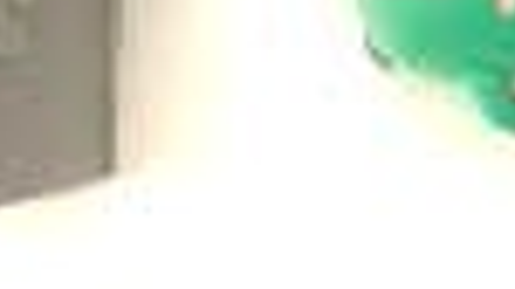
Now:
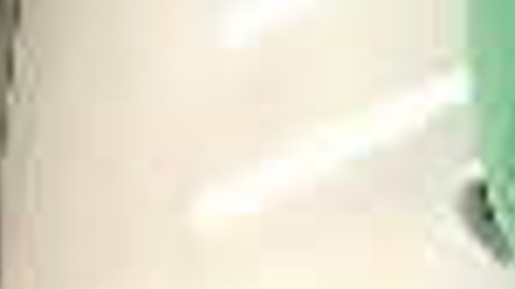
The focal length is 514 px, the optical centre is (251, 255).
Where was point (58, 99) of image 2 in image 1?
[156, 25]
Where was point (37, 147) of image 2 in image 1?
[144, 53]
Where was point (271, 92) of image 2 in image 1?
[280, 11]
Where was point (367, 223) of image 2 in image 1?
[330, 65]
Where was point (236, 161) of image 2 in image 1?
[265, 45]
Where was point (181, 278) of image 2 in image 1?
[240, 108]
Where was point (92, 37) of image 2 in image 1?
out of view
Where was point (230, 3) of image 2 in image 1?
out of view
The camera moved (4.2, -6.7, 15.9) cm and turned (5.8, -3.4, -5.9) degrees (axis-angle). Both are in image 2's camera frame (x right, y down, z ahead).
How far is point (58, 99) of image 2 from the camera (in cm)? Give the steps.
Match in image 1: (156, 25)
Lens distortion: too large to triangulate
Depth by eye ≈ 17.9 cm
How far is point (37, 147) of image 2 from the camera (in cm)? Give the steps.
Match in image 1: (144, 53)
Lens distortion: too large to triangulate
Depth by eye ≈ 18.7 cm
